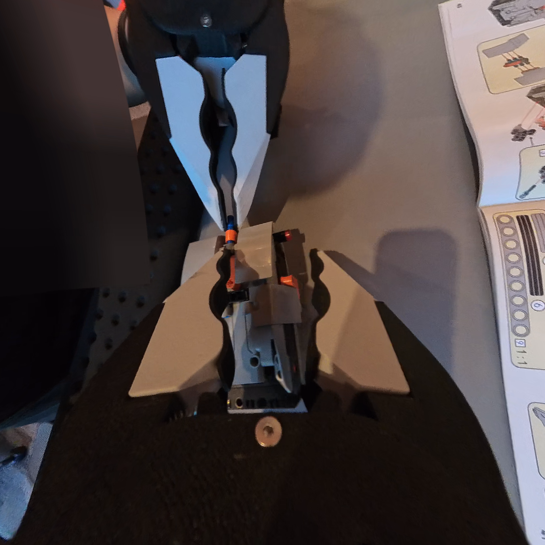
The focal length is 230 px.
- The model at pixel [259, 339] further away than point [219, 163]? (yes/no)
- No.
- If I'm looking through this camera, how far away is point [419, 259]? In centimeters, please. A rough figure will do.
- It's about 16 centimeters away.
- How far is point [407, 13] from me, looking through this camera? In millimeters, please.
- I'd say 197 millimeters.
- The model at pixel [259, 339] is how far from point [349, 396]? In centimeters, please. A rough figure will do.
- ~8 centimeters
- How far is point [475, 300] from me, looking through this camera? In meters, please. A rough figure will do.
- 0.14 meters from the camera.
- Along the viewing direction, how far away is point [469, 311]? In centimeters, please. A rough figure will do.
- Close to 14 centimeters.
